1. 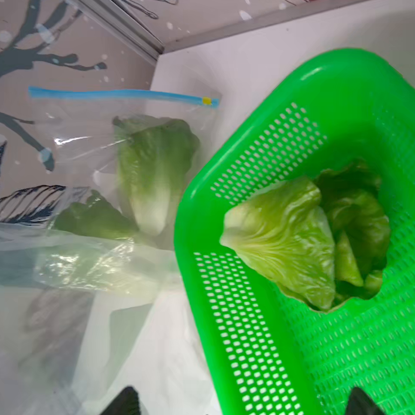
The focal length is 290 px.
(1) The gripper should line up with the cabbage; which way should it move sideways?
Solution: right
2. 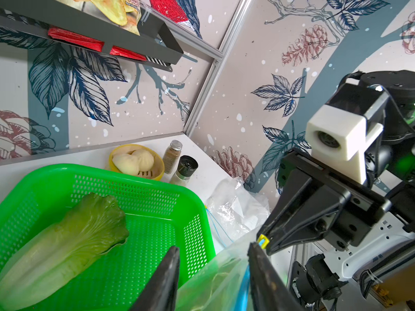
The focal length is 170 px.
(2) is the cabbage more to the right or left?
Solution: left
